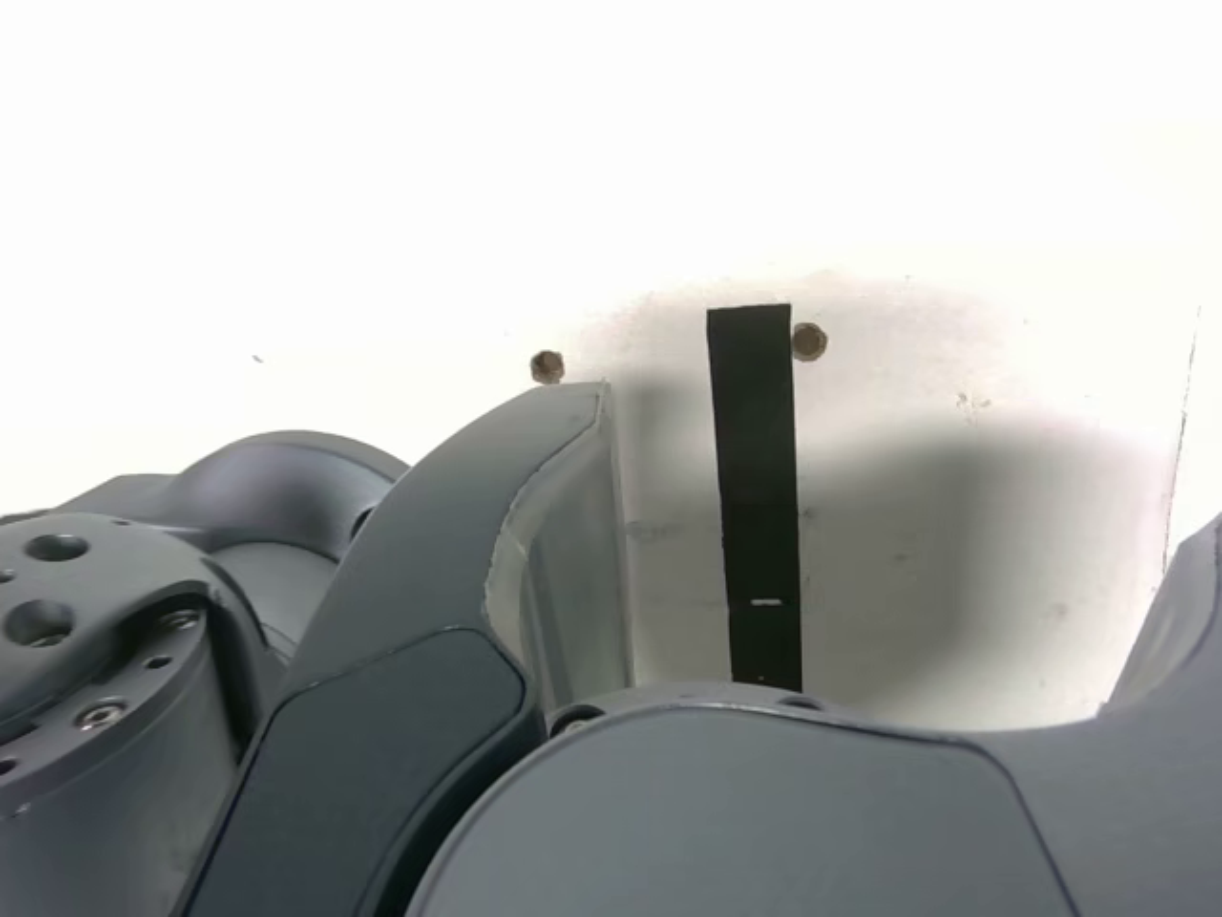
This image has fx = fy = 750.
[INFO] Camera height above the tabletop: 0.18 metres.
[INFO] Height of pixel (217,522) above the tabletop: 0.03 metres.
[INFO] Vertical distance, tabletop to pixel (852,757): 0.14 metres.
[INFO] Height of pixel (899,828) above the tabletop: 0.14 metres.
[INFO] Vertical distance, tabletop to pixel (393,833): 0.14 metres.
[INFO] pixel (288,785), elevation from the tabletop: 0.14 metres.
